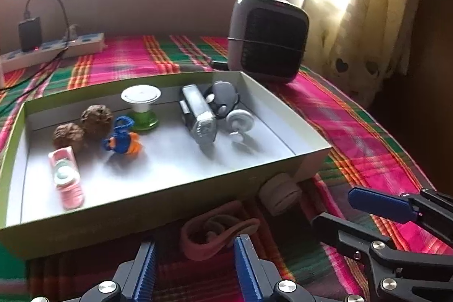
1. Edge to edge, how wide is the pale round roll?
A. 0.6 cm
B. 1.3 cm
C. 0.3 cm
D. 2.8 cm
D. 2.8 cm
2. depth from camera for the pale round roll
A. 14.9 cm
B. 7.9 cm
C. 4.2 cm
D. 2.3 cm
A. 14.9 cm
